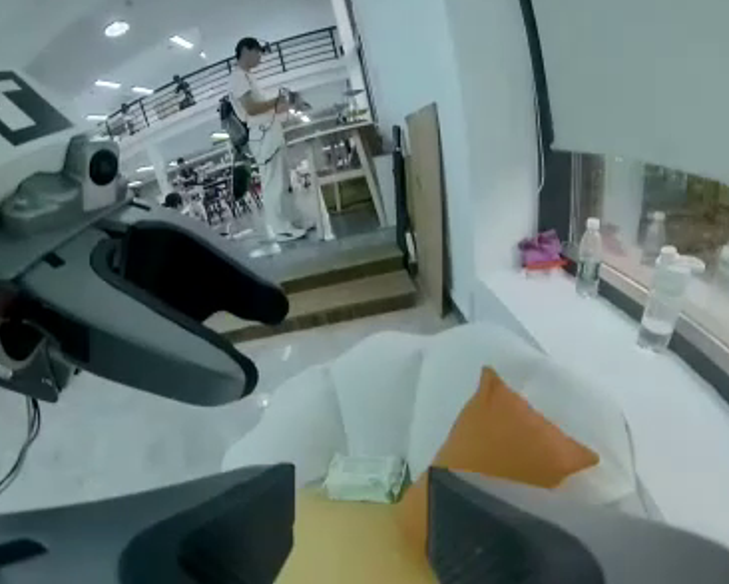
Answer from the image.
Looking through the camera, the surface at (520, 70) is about 81 cm away.
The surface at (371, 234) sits 255 cm from the camera.
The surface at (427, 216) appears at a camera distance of 169 cm.
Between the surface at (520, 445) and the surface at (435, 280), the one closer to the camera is the surface at (520, 445).
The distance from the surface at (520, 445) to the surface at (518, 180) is 92 cm.
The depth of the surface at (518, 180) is 97 cm.
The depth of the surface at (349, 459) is 66 cm.
